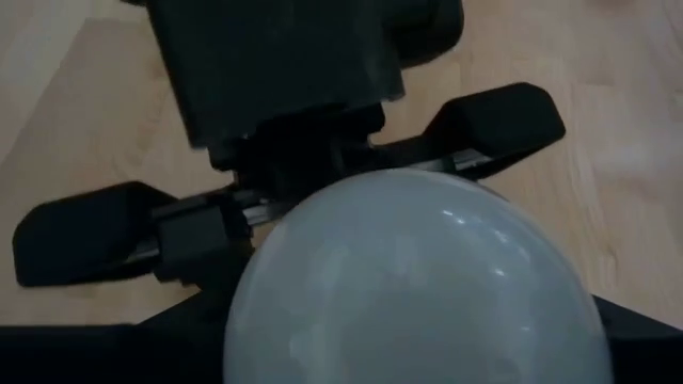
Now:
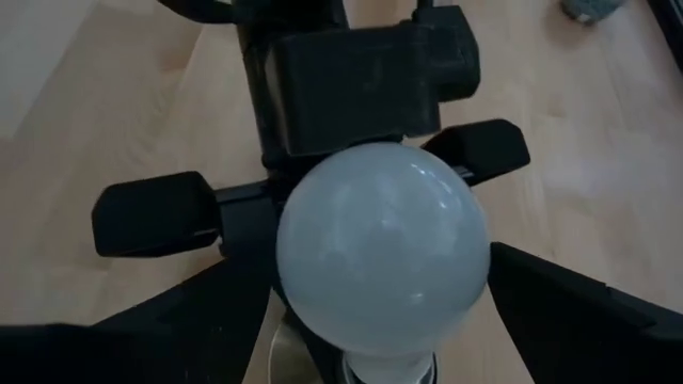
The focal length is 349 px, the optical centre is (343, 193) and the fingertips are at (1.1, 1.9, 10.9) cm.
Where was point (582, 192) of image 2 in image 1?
[641, 173]
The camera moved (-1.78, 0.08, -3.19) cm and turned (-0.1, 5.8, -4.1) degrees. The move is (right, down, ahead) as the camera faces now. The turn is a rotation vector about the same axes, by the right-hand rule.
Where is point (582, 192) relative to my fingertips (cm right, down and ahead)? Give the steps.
In image 1: (641, 173)
Lens distortion: small
Corrected for the turn = (641, 173) rotated by (0.1, -5.8, 4.1) degrees = (585, 192)
Shift in x = 585 - 582 = 3 px, too small to triangulate
Estimated depth ≈ 29.5 cm
Right of the camera ≈ 20.4 cm
Down from the camera ≈ -0.1 cm
From the fingertips = (right, down, depth) - fingertips = (20.4, -0.1, 29.5) - (1.1, 1.9, 10.9) = (19.3, -2.0, 18.6) cm
If I closed now, would that point be between the fingertips? no
